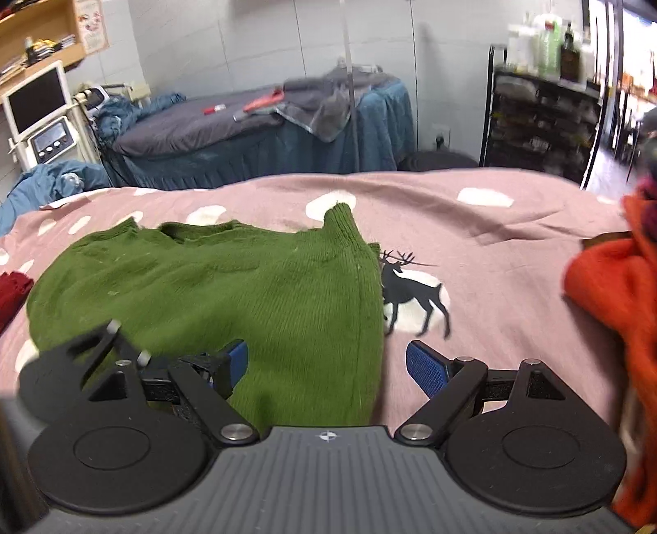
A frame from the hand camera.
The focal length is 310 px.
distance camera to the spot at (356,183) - 383 mm.
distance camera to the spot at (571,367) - 141 mm.
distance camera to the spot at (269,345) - 190 mm.
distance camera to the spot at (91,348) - 134 mm.
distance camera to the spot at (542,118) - 609 mm.
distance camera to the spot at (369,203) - 361 mm.
